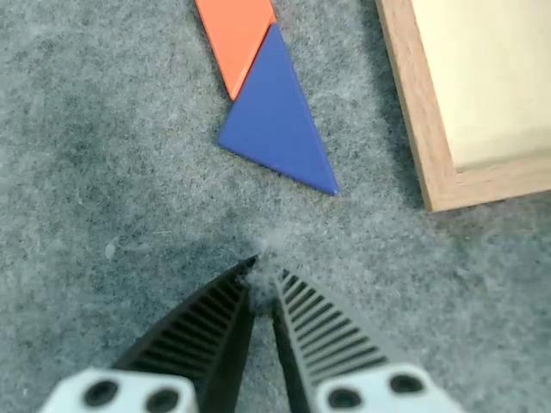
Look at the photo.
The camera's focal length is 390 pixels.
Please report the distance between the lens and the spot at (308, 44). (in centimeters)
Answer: 14.8
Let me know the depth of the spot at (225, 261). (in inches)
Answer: 5.7
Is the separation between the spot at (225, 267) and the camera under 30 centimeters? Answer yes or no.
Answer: Yes
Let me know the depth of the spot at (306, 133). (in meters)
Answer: 0.134
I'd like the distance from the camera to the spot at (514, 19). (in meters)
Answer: 0.132
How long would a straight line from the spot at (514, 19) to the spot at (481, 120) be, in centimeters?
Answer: 3.7
